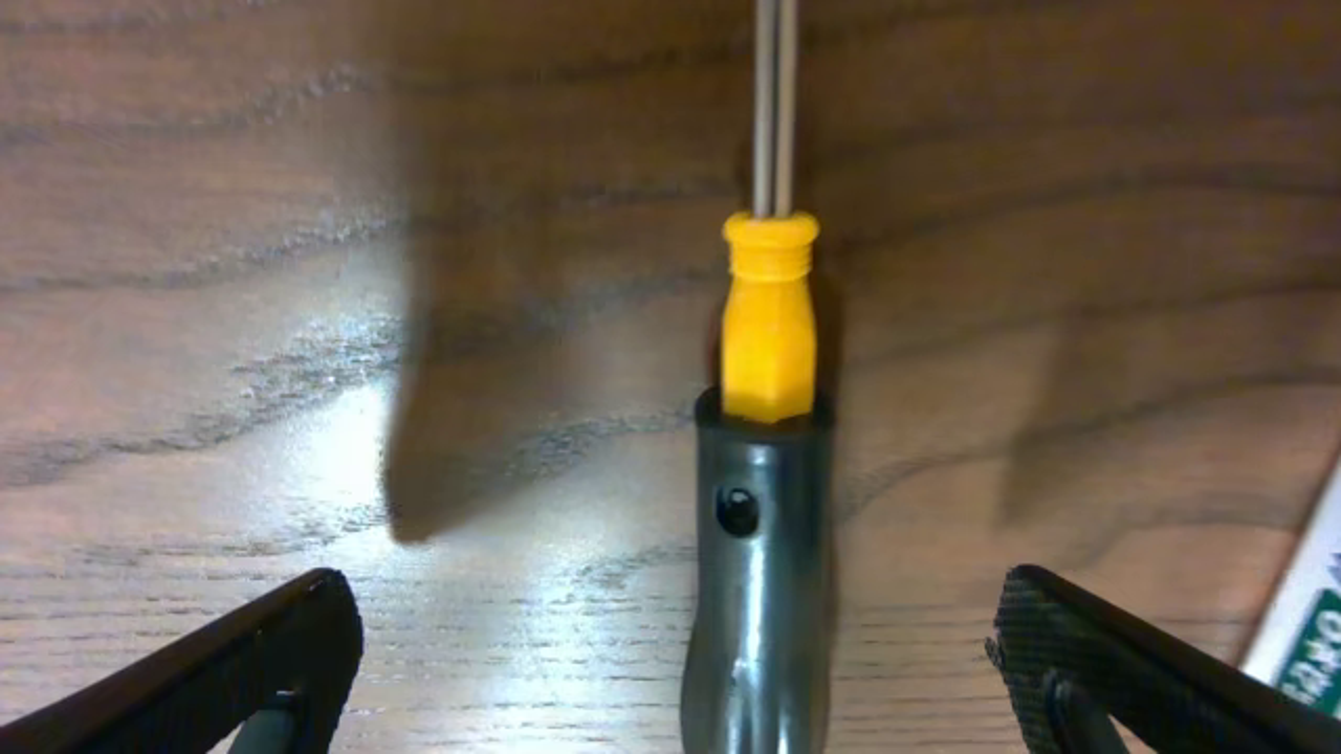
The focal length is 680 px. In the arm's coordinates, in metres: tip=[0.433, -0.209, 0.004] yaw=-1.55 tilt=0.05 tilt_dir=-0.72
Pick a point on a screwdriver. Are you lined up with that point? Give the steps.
Screwdriver: at (770, 315)
Where the gripper would land: (660, 559)
Offset right in the image ≈ 0.012 m
Offset up in the image ≈ 0.045 m
Image right, in the arm's axes = (cos(yaw), sin(yaw)) = (cos(-1.55), sin(-1.55)) = (0.021, -1.000)
Image up, in the arm's axes = (-sin(yaw), cos(yaw)) = (1.000, 0.021)
Move = offset right * image right + offset up * image up = 0.012 * (0.021, -1.000) + 0.045 * (1.000, 0.021) = (0.045, -0.011) m
New position = tip + move = (0.433, -0.209) + (0.045, -0.011) = (0.478, -0.220) m
Distance to move = sqrt(0.045^2 + (-0.011)^2) = 0.046 m
Lined up (within 0.02 m)? 0.046 >= 0.02, so no
